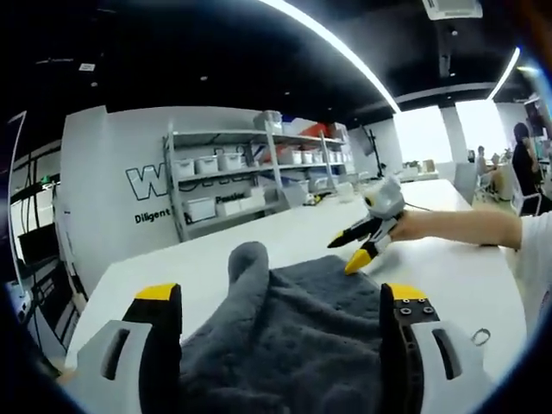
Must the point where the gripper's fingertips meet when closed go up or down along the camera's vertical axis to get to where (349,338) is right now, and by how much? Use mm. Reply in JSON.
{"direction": "down", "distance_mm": 100}

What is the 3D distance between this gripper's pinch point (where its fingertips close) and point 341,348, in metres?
0.124

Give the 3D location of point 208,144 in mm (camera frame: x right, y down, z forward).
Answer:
(-1116, -973, 2594)

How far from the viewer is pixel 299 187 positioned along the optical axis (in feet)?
9.298

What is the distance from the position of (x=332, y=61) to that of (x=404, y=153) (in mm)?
4055

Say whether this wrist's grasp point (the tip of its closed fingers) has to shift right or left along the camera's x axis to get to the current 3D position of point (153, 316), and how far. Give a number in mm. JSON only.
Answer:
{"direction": "left", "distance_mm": 65}

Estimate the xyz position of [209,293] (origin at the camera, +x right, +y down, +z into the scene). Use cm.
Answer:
(-14.7, 18.2, 33.0)

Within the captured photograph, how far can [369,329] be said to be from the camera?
0.161m

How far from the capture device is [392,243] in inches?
15.17

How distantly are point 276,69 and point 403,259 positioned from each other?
3.065 meters

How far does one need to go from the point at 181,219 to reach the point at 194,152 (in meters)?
1.222

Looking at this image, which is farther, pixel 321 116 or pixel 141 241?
pixel 321 116

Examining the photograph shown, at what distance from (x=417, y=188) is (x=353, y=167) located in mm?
4054

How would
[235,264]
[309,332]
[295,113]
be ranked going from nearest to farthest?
[309,332] < [235,264] < [295,113]

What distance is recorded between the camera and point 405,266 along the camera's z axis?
27.4cm

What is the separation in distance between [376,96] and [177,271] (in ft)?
17.055

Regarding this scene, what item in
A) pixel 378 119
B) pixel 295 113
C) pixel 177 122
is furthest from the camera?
pixel 378 119

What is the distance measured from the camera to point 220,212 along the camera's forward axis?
7.657 feet

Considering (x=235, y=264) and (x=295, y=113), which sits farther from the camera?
(x=295, y=113)

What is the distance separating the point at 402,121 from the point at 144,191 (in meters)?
6.929

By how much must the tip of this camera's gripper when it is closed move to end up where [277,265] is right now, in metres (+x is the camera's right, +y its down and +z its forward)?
(-0.003, 0.093, 0.307)

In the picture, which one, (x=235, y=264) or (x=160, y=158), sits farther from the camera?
(x=160, y=158)

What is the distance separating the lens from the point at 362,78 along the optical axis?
2.851m

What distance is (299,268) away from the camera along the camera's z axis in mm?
361

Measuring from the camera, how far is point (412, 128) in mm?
4319

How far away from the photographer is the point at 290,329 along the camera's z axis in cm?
19.3

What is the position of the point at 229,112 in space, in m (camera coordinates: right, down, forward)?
(-0.925, -1.751, 2.995)
